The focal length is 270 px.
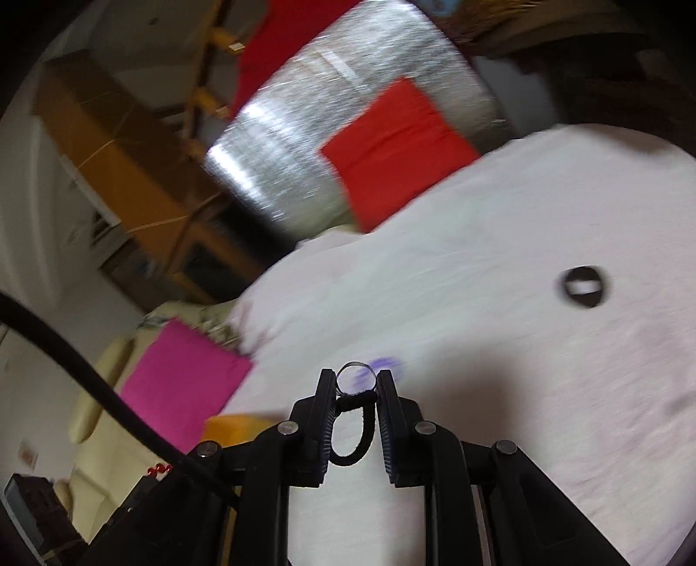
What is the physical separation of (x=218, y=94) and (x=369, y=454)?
1.31 meters

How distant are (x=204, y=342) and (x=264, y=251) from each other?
50.4 centimetres

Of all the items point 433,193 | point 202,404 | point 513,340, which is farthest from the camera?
point 202,404

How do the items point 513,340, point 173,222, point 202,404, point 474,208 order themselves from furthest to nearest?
1. point 173,222
2. point 202,404
3. point 474,208
4. point 513,340

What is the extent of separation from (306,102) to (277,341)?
780 millimetres

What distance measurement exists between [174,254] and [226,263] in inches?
10.68

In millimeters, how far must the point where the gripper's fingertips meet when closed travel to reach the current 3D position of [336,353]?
266

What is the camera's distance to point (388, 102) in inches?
25.07

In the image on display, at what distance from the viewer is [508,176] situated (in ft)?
1.18

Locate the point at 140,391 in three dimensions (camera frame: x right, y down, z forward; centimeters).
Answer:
(-61.6, 24.5, 57.1)

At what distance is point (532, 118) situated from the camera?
0.59 meters

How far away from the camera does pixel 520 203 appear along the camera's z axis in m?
0.30

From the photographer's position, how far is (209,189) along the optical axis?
96.5cm

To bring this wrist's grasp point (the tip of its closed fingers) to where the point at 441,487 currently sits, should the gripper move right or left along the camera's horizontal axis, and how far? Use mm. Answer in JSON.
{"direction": "right", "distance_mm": 21}

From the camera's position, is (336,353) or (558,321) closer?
(558,321)

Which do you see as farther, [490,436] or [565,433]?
[490,436]

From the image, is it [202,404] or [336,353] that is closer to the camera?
[336,353]

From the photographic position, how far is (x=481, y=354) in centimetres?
21.7

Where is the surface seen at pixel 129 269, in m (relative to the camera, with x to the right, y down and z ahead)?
(-3.963, -0.665, 3.520)

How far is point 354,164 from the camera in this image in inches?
29.29

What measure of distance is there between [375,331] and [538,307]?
0.693ft

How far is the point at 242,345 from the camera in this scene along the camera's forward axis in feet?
2.47

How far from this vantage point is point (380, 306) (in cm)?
38.7

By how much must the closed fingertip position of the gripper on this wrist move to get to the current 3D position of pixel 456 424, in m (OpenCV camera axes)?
(0.084, 0.059, 0.063)

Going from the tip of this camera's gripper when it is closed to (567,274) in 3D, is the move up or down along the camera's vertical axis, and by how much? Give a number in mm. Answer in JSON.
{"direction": "up", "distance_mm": 67}

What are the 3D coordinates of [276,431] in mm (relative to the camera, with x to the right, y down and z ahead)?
(-24, 39, 76)

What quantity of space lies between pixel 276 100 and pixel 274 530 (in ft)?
3.42
